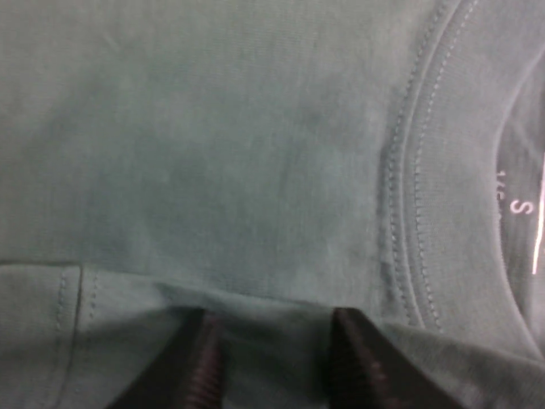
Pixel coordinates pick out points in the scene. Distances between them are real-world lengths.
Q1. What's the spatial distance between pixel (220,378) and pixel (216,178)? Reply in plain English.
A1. My estimate is 4.6 cm.

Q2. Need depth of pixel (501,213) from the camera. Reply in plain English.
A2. Around 13.1 cm.

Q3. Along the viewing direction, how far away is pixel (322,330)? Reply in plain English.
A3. Maybe 12.0 cm.

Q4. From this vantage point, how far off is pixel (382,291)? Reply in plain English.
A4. It's 12.8 cm away.

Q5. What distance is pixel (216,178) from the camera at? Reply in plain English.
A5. 12.5 cm.

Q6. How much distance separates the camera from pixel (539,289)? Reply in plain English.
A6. 13.2 cm or so.

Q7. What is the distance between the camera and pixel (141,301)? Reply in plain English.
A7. That's 11.6 cm.

